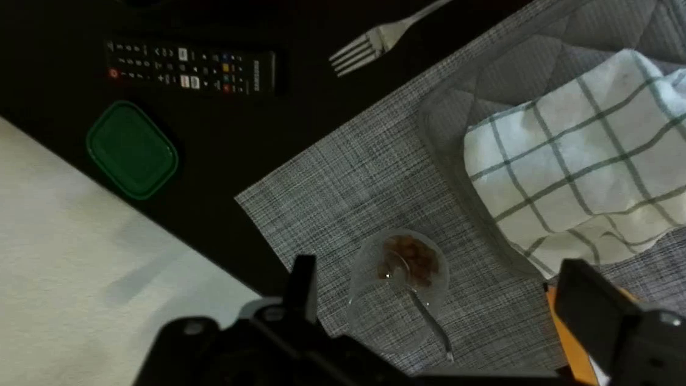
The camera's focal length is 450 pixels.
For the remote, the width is 4.1 cm.
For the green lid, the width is 9.4 cm.
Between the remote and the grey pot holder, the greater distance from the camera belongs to the remote.
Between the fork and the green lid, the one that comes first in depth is the fork.
